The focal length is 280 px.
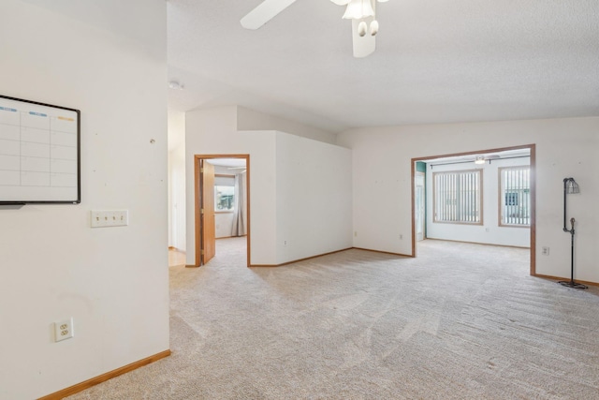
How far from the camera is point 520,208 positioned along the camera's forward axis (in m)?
7.07

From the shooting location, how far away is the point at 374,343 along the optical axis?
2289mm

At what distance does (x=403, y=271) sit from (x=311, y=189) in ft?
7.38

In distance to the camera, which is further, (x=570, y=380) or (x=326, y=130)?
(x=326, y=130)

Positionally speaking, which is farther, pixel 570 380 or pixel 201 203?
pixel 201 203

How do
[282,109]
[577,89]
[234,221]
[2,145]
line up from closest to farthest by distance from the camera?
[2,145], [577,89], [282,109], [234,221]

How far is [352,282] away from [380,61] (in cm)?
283

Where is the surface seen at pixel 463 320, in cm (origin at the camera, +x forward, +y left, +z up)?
(271, -162, -119)

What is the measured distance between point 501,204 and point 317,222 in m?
5.22

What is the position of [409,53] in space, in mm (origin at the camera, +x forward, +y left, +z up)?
(2598, -1039, 1379)

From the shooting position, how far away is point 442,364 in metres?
2.00

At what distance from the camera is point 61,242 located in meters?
1.66

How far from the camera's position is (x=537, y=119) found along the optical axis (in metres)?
4.28

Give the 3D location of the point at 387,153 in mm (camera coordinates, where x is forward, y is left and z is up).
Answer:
(5918, -1883, 1007)

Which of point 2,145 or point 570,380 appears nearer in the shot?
point 2,145

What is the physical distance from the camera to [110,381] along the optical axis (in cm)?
181

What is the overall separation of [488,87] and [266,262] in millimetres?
4020

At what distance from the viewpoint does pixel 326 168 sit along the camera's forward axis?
582 centimetres

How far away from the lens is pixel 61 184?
5.42 feet

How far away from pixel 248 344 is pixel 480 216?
24.9 feet

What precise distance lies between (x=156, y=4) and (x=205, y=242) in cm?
378

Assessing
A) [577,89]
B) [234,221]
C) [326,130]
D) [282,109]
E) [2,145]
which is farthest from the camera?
[234,221]

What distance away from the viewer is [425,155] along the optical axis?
542 centimetres
